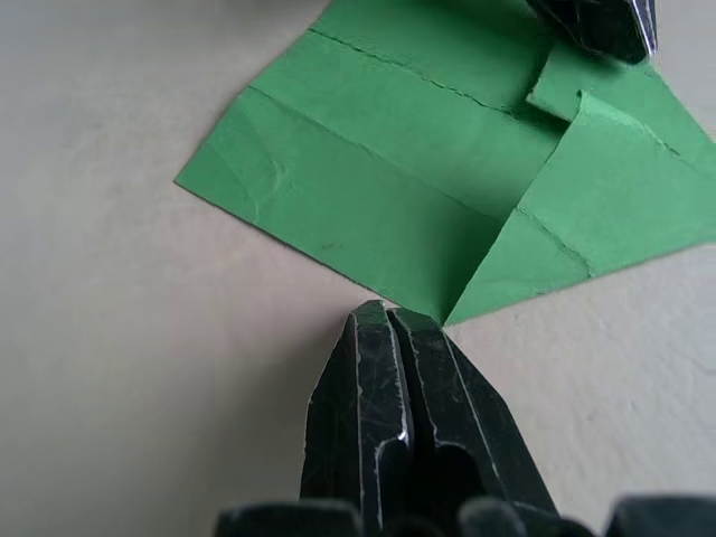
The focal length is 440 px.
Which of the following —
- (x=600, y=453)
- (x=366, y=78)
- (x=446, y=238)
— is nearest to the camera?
(x=600, y=453)

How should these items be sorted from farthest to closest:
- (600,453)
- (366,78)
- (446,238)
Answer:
(366,78) > (446,238) > (600,453)

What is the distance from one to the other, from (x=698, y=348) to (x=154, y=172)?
151mm

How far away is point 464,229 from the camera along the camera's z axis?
11.5 centimetres

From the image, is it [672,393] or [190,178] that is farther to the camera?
[190,178]

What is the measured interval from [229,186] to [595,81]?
11.6 centimetres

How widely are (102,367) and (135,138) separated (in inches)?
2.71

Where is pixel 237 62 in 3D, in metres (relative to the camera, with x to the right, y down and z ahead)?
(-0.039, -0.067, 0.143)

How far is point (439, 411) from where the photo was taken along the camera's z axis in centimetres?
6.2

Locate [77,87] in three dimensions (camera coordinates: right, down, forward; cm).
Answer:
(-9.0, -5.7, 13.9)

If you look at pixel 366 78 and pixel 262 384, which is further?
pixel 366 78

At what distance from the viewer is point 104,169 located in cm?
12.6

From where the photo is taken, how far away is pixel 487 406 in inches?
2.54

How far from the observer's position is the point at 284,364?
10.3cm

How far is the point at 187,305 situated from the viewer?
0.359 feet

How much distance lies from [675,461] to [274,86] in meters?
0.144

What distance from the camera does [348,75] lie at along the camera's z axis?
139 millimetres

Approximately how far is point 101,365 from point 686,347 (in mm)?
141

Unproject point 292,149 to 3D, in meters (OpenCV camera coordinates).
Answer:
(-0.019, -0.034, 0.128)

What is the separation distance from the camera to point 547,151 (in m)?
0.125

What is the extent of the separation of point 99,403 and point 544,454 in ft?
0.327

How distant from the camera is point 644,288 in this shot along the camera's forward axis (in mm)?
110

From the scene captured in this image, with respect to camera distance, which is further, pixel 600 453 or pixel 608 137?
pixel 608 137
